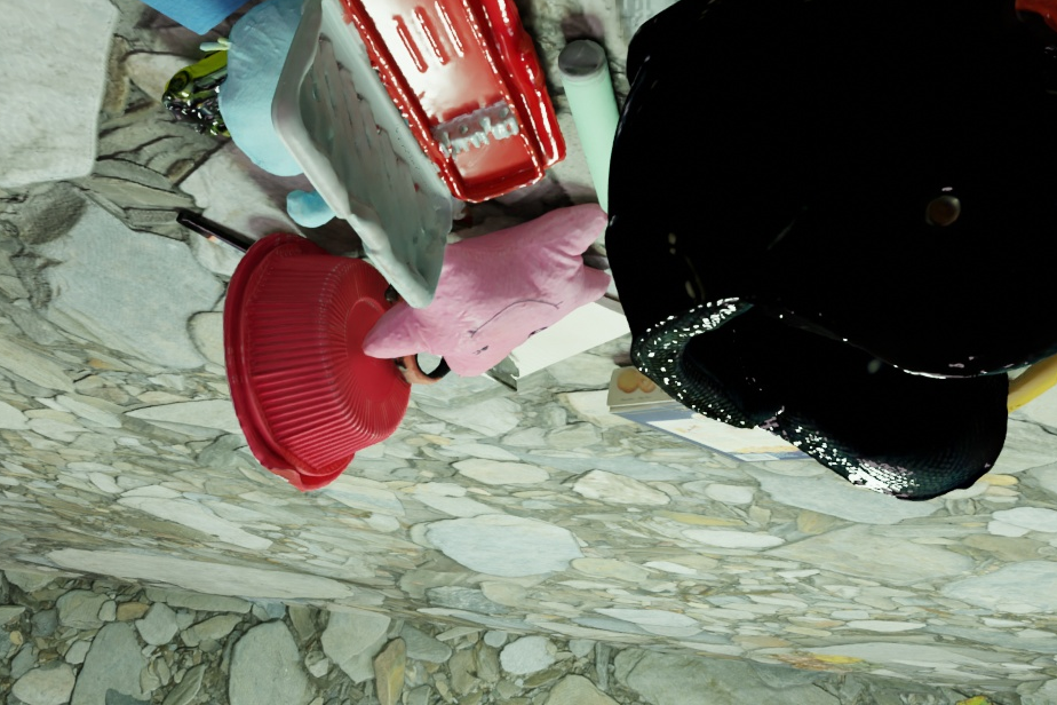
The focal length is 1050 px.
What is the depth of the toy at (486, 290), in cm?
74.6
